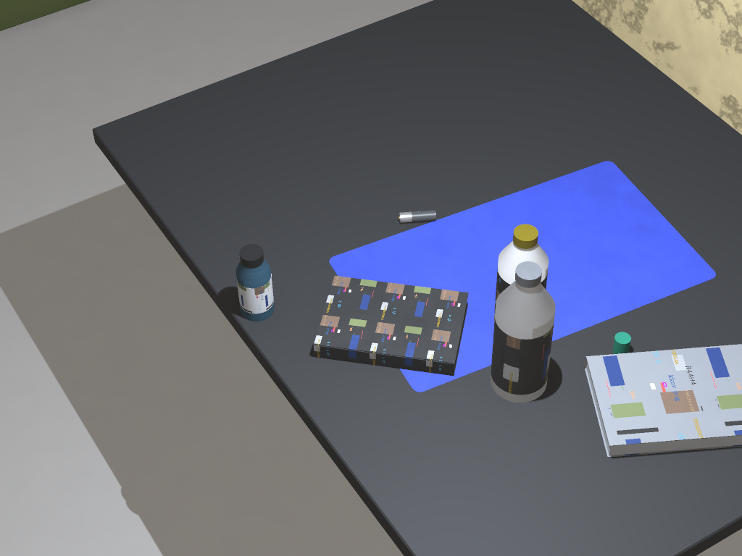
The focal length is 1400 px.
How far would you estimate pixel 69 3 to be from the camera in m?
3.398

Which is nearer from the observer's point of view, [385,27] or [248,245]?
[248,245]

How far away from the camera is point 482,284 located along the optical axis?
184.8 centimetres

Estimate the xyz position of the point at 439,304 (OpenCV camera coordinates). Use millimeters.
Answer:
(88, 34, 1792)

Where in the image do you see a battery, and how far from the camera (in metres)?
(417, 216), 1.924 metres

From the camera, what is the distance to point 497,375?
5.562ft

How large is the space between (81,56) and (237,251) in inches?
60.37

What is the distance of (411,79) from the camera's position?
2.156 m

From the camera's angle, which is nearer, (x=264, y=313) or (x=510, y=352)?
(x=510, y=352)

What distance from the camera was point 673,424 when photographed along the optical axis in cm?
165.2

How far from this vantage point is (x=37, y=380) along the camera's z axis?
2580mm

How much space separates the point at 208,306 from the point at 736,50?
44.48 inches

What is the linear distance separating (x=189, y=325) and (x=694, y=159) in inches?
42.33

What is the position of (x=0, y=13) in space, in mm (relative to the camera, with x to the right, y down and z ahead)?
(-877, -627, 3310)

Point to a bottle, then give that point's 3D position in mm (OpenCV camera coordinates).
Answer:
[522, 337], at (176, 68, 1622)

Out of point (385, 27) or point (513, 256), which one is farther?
point (385, 27)

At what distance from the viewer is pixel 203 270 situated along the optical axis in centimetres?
187.5

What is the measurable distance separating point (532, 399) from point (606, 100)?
0.602 m

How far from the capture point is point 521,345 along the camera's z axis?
64.30 inches
